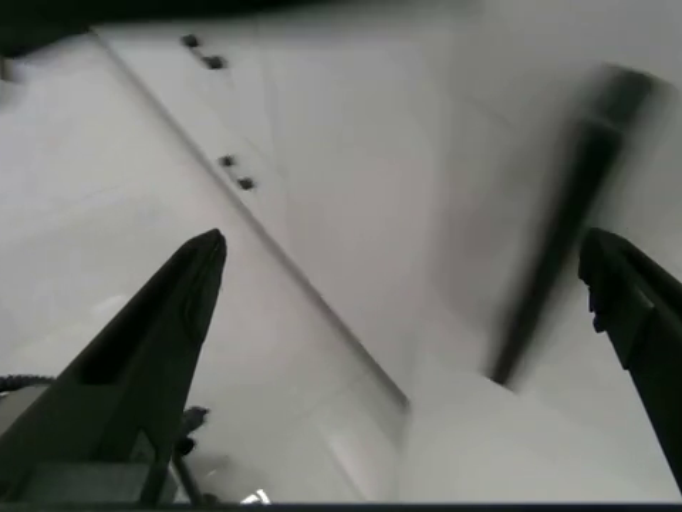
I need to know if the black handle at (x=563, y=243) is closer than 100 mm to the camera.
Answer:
no
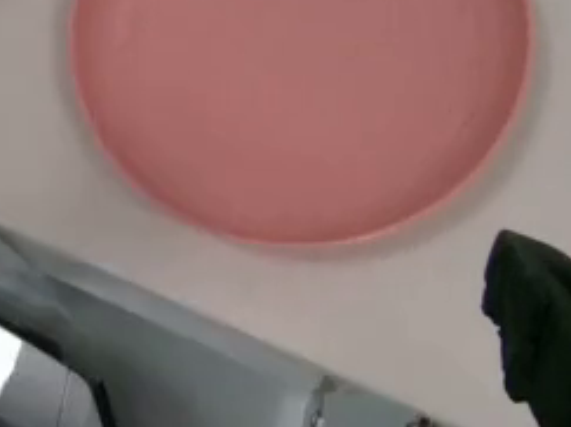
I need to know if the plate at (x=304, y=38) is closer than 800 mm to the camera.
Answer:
yes
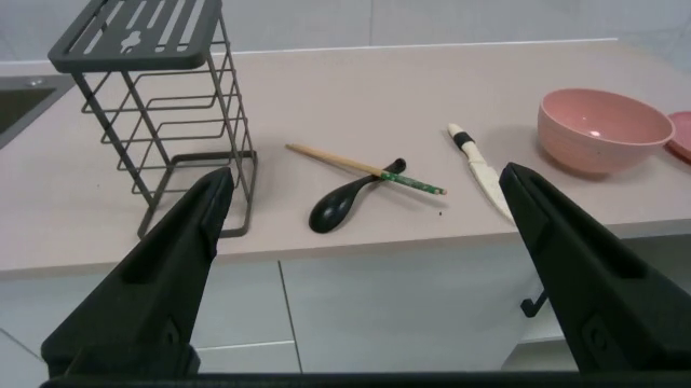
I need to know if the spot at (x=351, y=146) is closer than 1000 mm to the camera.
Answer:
yes
